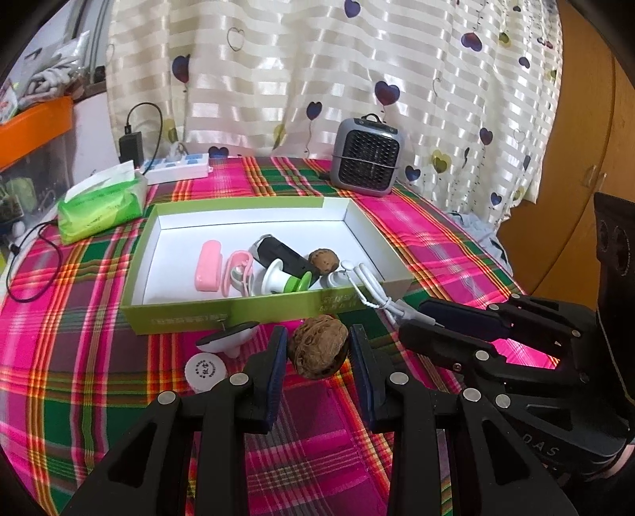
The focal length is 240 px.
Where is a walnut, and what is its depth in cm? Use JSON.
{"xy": [318, 346], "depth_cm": 10.3}
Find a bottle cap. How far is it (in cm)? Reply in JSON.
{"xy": [205, 371], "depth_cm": 12.8}
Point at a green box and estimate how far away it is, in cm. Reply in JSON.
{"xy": [238, 314], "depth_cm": 16.6}
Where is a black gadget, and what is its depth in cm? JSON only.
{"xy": [278, 252], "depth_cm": 22.0}
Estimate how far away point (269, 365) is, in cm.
8.6
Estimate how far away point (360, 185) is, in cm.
40.5
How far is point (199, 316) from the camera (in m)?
0.155
